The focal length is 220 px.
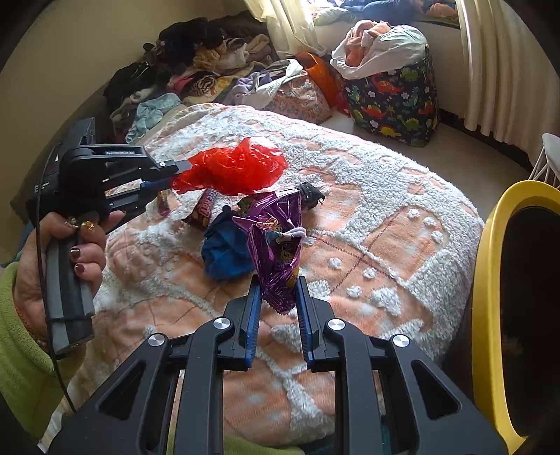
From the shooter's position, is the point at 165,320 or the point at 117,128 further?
the point at 117,128

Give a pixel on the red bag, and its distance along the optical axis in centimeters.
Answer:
[235,168], 17.3 centimeters

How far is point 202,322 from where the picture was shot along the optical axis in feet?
0.52

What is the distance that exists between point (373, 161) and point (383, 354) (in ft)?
0.64

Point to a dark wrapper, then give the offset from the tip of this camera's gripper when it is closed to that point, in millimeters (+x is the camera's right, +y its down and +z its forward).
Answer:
[310,194], offset (25, -66, 48)

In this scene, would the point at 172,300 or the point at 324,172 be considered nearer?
the point at 172,300

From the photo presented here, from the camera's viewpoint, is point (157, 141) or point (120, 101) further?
point (120, 101)

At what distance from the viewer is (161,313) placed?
0.579ft

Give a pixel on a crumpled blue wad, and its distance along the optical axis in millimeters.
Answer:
(226,250), 166 millimeters

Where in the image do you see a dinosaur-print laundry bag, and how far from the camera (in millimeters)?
(396, 95), 685 millimeters

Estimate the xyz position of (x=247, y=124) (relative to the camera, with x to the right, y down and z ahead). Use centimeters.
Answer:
(-5.4, -18.3, 33.8)

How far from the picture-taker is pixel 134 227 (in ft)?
0.90

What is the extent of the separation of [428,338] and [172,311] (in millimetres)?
220

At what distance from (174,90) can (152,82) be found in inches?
7.47

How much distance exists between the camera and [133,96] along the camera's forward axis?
1.05 meters

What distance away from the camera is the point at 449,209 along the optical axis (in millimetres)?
153

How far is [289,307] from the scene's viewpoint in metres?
0.12

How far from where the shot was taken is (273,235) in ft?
0.35

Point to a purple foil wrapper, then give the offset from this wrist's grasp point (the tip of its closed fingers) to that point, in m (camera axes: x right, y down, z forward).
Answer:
[280, 242], offset (0.000, -0.030, -0.019)

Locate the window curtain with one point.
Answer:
[497, 63]

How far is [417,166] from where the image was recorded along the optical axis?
0.639 ft

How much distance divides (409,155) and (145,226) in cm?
105.9

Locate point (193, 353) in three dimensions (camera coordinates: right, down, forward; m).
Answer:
(-0.028, 0.041, 0.059)
